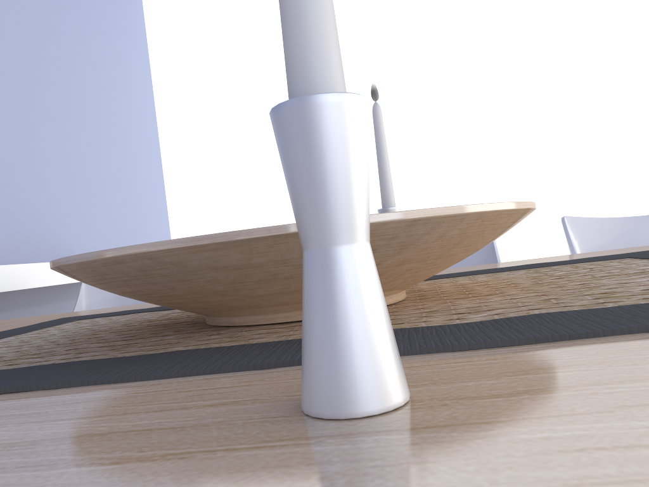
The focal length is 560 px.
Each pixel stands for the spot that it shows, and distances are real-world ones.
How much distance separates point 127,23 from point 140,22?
19 centimetres

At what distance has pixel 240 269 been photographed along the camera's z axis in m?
0.41

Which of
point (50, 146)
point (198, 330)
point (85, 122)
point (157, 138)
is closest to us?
point (198, 330)

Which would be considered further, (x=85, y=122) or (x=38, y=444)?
(x=85, y=122)

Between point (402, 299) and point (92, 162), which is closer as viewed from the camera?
point (402, 299)

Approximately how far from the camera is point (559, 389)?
22 centimetres

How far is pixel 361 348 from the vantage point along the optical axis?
214mm

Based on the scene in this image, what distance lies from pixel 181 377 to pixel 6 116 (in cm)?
210

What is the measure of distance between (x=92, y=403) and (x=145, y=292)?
18 cm

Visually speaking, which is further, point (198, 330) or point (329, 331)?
point (198, 330)

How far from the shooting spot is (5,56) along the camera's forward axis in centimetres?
209

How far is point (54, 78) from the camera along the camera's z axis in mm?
2383

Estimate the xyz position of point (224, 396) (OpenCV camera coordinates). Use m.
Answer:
(-0.05, 0.07, 0.27)

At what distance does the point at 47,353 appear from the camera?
511mm

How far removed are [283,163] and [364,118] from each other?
0.12 ft

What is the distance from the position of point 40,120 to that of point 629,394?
2.46 metres

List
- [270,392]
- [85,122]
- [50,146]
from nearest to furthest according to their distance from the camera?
1. [270,392]
2. [50,146]
3. [85,122]

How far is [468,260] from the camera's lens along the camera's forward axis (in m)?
1.31

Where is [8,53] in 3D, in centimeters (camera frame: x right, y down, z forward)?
(-119, -71, 211)

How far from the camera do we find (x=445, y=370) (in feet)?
0.88

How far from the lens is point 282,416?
0.23 meters

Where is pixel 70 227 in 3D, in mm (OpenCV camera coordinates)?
(-1068, -68, 2359)

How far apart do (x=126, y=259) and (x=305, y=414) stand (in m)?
0.23
